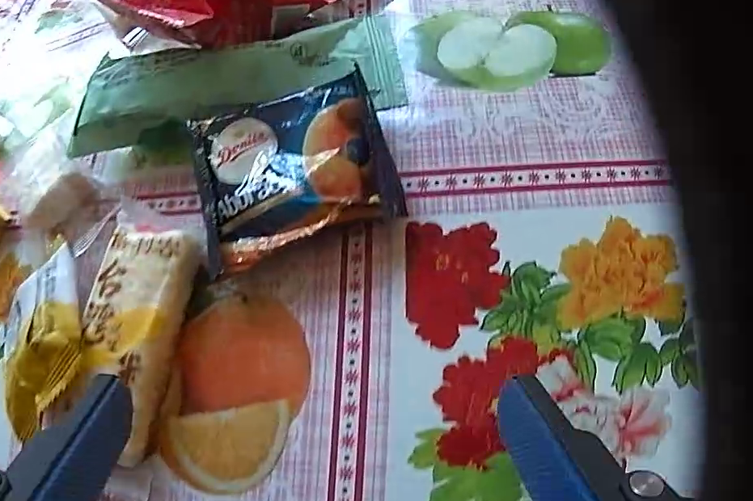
[request] If the picture loses rows of pixels from its top, does the blue biscuit packet at (302, 164) outlast the red snack packet at (212, 0)?
[reply] Yes.
[request] Which side edge of the image is the long green snack packet at (131, 94) not nearer to than the blue biscuit packet at (302, 164), right or left?
[reply] Right.
[request] Suppose the long green snack packet at (131, 94) is moved to where the blue biscuit packet at (302, 164) now sits. Which way does it go in the image, left or right?
[reply] Right.
[request] Would lifting the red snack packet at (212, 0) straight up in the picture leave it on the left side of the image?
[reply] Yes.
